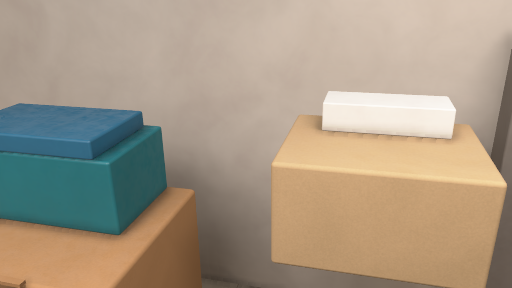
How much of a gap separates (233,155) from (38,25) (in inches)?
43.13

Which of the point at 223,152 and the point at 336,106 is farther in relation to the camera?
the point at 223,152

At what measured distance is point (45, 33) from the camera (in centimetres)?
201.6

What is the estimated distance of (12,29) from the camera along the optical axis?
6.739 ft

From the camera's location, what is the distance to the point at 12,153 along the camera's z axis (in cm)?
127.0

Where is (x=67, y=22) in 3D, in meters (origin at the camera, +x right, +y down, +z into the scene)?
(-0.861, -0.555, 1.966)

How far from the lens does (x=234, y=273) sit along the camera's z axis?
87.90 inches

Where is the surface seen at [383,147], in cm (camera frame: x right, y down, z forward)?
(35.0, 1.0, 118.1)

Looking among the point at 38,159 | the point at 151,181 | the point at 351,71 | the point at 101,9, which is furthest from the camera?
the point at 101,9

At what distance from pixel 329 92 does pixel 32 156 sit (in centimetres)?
92.2

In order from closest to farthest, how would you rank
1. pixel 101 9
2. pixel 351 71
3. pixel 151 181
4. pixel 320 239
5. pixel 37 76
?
pixel 320 239, pixel 151 181, pixel 351 71, pixel 101 9, pixel 37 76

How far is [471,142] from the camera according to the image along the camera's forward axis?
120.5cm

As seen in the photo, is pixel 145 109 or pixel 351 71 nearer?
pixel 351 71

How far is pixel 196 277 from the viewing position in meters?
1.640

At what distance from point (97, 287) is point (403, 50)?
132.5 centimetres

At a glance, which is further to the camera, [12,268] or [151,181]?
[151,181]

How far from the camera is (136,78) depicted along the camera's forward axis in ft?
6.488

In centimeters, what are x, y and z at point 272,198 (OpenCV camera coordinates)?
(4.3, 14.3, 113.2)

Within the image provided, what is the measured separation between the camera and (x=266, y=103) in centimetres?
186.0

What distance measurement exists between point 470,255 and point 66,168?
3.606 feet

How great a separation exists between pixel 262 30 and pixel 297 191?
87.7 centimetres

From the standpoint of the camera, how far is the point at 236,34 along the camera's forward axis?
5.862ft

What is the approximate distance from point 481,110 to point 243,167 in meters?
1.015
